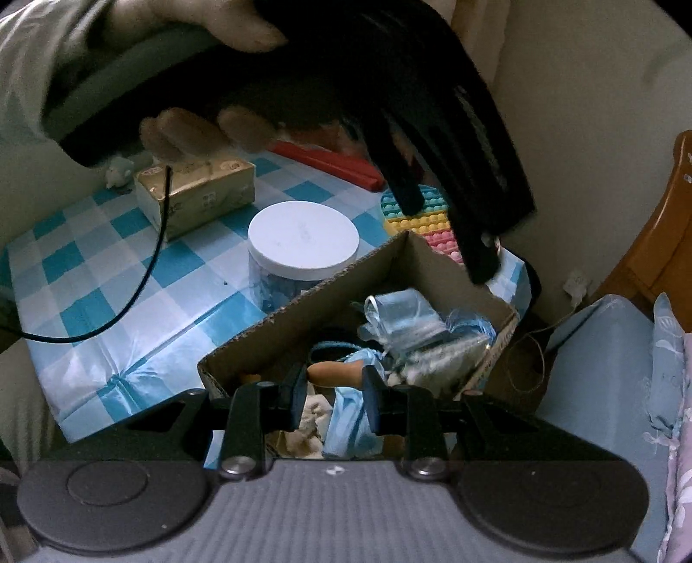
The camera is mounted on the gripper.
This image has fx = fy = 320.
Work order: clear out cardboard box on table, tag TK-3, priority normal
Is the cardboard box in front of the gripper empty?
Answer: No, it holds several items
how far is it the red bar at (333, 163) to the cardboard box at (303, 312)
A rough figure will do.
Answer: 0.35 m
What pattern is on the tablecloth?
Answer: Blue and white checks
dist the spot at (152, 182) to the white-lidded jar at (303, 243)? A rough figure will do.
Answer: 0.21 m
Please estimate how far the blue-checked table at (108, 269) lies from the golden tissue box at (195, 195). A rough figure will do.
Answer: 0.13 m
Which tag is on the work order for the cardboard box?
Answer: TK-3
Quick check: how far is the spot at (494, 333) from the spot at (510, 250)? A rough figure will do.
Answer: 0.99 m
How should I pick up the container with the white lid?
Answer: Grip it around its clear sides rather than by the lid, in case the lid is loose.
